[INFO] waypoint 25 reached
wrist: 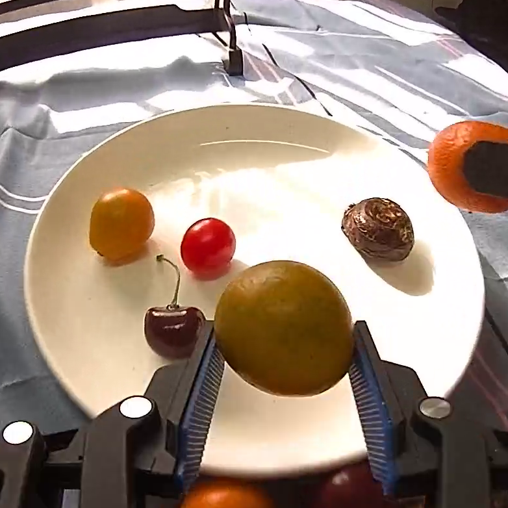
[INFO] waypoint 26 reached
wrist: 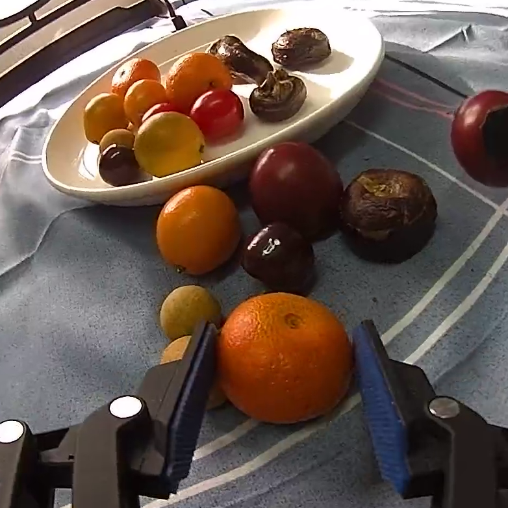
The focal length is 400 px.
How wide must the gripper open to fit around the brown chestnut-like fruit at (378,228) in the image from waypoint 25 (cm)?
about 3.9 centimeters
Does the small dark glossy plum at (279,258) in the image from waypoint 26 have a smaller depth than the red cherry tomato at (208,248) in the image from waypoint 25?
yes
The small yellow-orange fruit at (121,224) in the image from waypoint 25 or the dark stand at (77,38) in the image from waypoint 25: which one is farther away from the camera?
the dark stand
